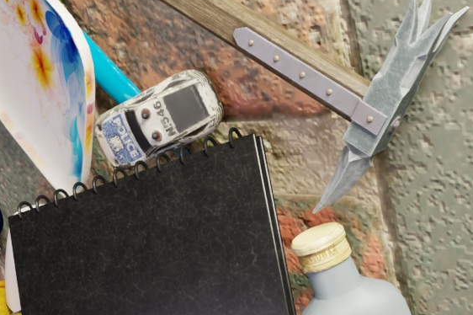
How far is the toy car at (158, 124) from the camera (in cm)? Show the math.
Endpoints: (101, 149), (215, 92)
Physical span: about 9.4 cm
Apparent span = sqrt((215 - 101)^2 + (149 - 92)^2) = 127 px
Focal length: about 770 px
Depth = focal length * physical span / apparent span = 770 * 9.4 / 127 = 57.0 cm
